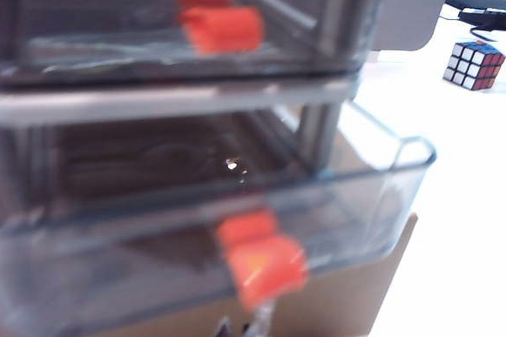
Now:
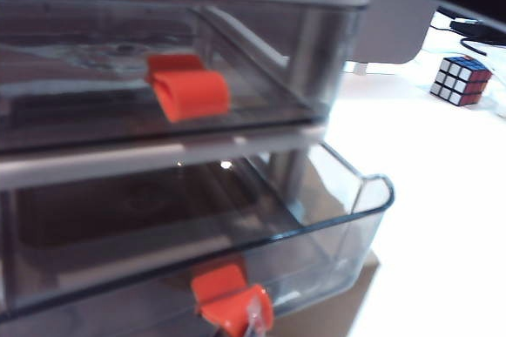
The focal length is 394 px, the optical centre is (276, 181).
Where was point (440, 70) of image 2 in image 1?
[452, 55]
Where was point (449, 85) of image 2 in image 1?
[462, 70]
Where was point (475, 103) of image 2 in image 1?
[489, 87]
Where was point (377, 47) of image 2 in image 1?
[390, 33]
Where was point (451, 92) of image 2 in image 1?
[464, 77]
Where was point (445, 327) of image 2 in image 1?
[472, 293]
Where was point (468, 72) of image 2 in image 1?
[482, 56]
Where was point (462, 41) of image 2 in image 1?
[472, 30]
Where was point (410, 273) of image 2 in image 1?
[434, 244]
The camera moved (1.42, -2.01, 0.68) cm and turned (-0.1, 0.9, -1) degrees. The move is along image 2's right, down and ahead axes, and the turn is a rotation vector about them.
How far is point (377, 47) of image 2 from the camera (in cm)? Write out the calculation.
In image 1: (390, 33)
Lens distortion: small
Corrected for the turn = (390, 33) rotated by (0.1, -0.9, 1) degrees = (386, 35)
Shift in y = 35 - 47 = -12 px
Pixels from centre = 35 - 181 = -146 px
Depth = (focal length * move down - pixels from centre * move ahead) / shift = (394 * (-2.01) - (-146) * 0.68) / (-12) = (-791.94 - (-99.28)) / (-12) = -692.66 / (-12) = 57.7 cm
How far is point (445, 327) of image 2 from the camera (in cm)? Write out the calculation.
In image 1: (472, 293)
Lens distortion: small
Corrected for the turn = (472, 293) rotated by (0.1, -0.9, 1) degrees = (462, 295)
Shift in y = 295 - 327 = -32 px
Pixels from centre = 295 - 181 = 114 px
Depth = (focal length * move down - pixels from centre * move ahead) / shift = (394 * (-2.01) - 114 * 0.68) / (-32) = (-791.94 - 77.52) / (-32) = -869.46 / (-32) = 27.2 cm
